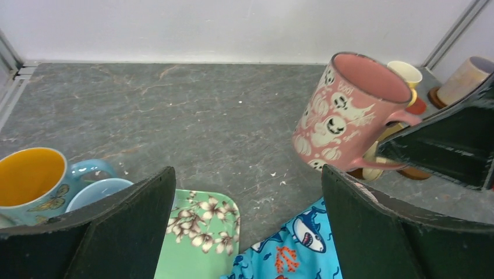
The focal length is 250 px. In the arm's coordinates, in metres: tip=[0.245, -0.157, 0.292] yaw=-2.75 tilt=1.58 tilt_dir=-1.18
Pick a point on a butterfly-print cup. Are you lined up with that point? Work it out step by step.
Butterfly-print cup: at (42, 182)
Spot straight below the gripper: (221, 277)
Error right in the image: about -0.268 m
Error up in the image: about 0.105 m
Image right, in the arm's axes = (cos(yaw), sin(yaw)) = (cos(-2.75), sin(-2.75)) = (-0.924, -0.382)
Image up, in the arm's axes = (-sin(yaw), cos(yaw)) = (0.382, -0.924)
Move = error right * image right + error up * image up = -0.268 * (-0.924, -0.382) + 0.105 * (0.382, -0.924) = (0.288, 0.005) m
Goal = tip + move = (0.245, -0.157) + (0.288, 0.005) = (0.533, -0.152) m
Distance to move = sqrt(0.288^2 + 0.005^2) = 0.288 m
Lined up (within 0.02 m)? 0.288 >= 0.02, so no
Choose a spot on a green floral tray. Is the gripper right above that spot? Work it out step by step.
Green floral tray: at (200, 249)
Spot straight below the gripper: (221, 277)
Error right in the image: about -0.036 m
Error up in the image: about 0.036 m
Image right, in the arm's axes = (cos(yaw), sin(yaw)) = (cos(-2.75), sin(-2.75)) = (-0.924, -0.382)
Image up, in the arm's axes = (-sin(yaw), cos(yaw)) = (0.382, -0.924)
Move = error right * image right + error up * image up = -0.036 * (-0.924, -0.382) + 0.036 * (0.382, -0.924) = (0.047, -0.020) m
Goal = tip + move = (0.245, -0.157) + (0.047, -0.020) = (0.292, -0.177) m
Distance to move = sqrt(0.047^2 + (-0.020)^2) = 0.051 m
Lined up (within 0.02 m)? 0.051 >= 0.02, so no
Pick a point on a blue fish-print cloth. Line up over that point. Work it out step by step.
Blue fish-print cloth: at (295, 255)
Spot straight below the gripper: (221, 277)
Error right in the image: about 0.105 m
Error up in the image: about 0.026 m
Image right, in the arm's axes = (cos(yaw), sin(yaw)) = (cos(-2.75), sin(-2.75)) = (-0.924, -0.382)
Image up, in the arm's axes = (-sin(yaw), cos(yaw)) = (0.382, -0.924)
Move = error right * image right + error up * image up = 0.105 * (-0.924, -0.382) + 0.026 * (0.382, -0.924) = (-0.087, -0.064) m
Goal = tip + move = (0.245, -0.157) + (-0.087, -0.064) = (0.158, -0.221) m
Distance to move = sqrt((-0.087)^2 + (-0.064)^2) = 0.108 m
Already lined up (within 0.02 m)? 0.108 >= 0.02, so no
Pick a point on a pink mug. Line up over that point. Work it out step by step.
Pink mug: at (360, 99)
Spot straight below the gripper: (221, 277)
Error right in the image: about 0.101 m
Error up in the image: about 0.088 m
Image right, in the arm's axes = (cos(yaw), sin(yaw)) = (cos(-2.75), sin(-2.75)) = (-0.924, -0.382)
Image up, in the arm's axes = (-sin(yaw), cos(yaw)) = (0.382, -0.924)
Move = error right * image right + error up * image up = 0.101 * (-0.924, -0.382) + 0.088 * (0.382, -0.924) = (-0.060, -0.120) m
Goal = tip + move = (0.245, -0.157) + (-0.060, -0.120) = (0.185, -0.277) m
Distance to move = sqrt((-0.060)^2 + (-0.120)^2) = 0.134 m
Already lined up (within 0.02 m)? 0.134 >= 0.02, so no
